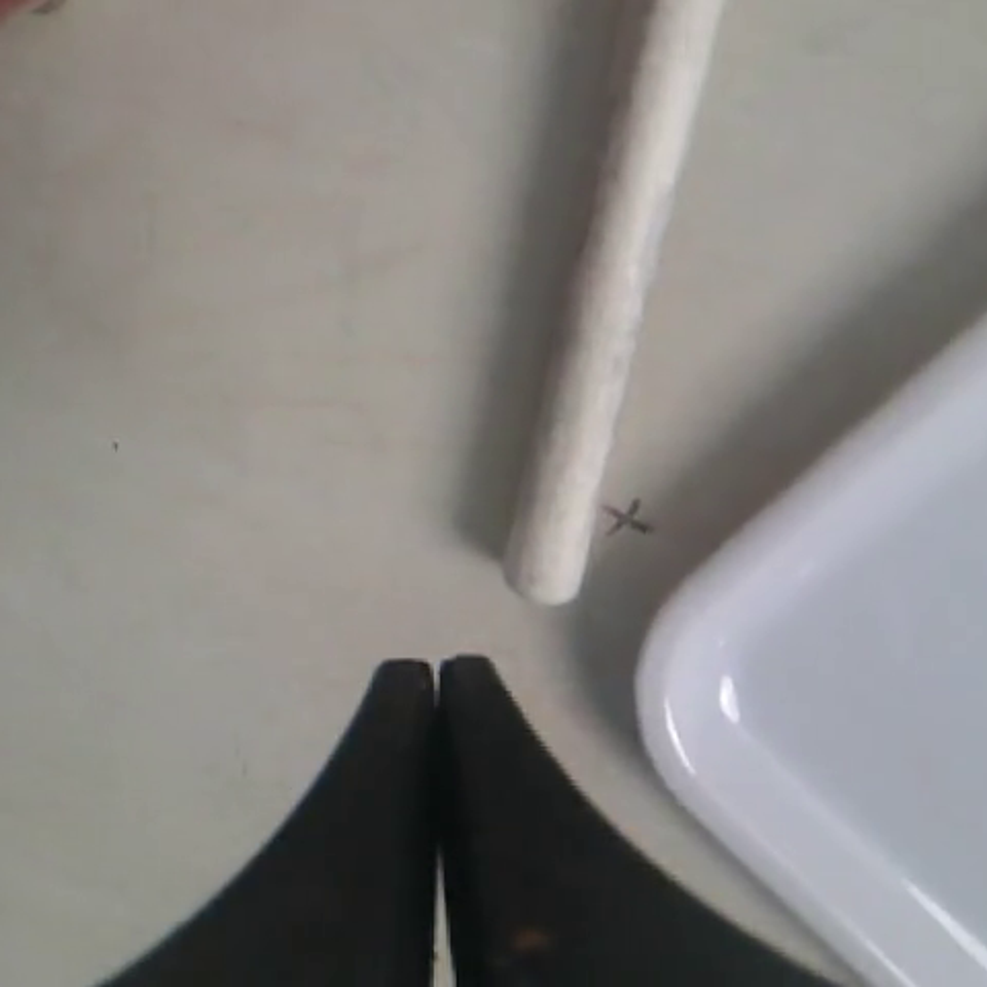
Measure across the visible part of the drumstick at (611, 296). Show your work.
Physical size ≈ 1.2 cm
Endpoints: (574, 287), (642, 304)
Apparent size = √((642 - 574)² + (304 - 287)²) = 70 px
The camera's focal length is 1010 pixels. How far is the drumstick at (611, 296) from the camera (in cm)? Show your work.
Distance = focal length · physical size / apparent size = 1010 · 1.2 / 70 = 17.3 cm
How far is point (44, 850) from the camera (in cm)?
24.9
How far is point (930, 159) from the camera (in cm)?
16.0
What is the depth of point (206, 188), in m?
0.193
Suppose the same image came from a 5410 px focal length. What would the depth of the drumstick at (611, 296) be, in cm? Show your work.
Distance = focal length · physical size / apparent size = 5410 · 1.2 / 70 = 92.7 cm
